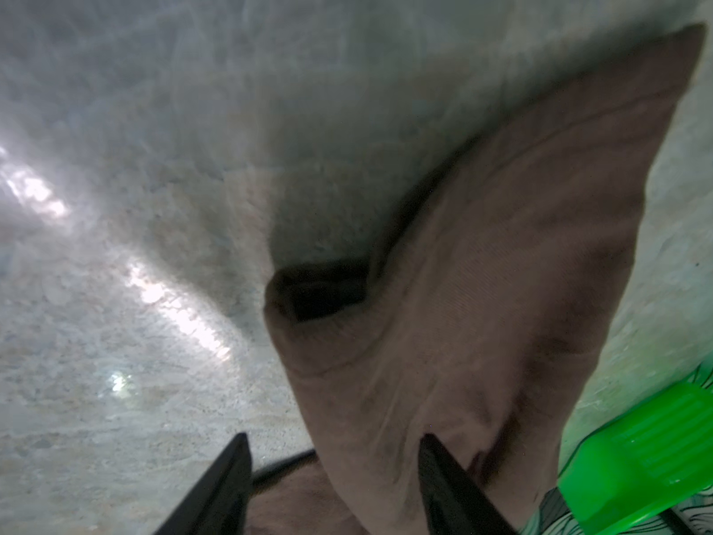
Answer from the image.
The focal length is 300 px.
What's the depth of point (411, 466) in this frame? approx. 17.0 cm
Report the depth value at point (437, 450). approx. 8.5 cm
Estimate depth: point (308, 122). approx. 7.1 cm
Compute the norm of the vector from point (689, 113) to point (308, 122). approx. 14.8 cm
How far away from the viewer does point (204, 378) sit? approx. 10.4 cm
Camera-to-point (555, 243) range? approx. 12.1 cm
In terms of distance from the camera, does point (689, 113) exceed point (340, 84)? yes
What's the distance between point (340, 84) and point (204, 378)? approx. 9.8 cm
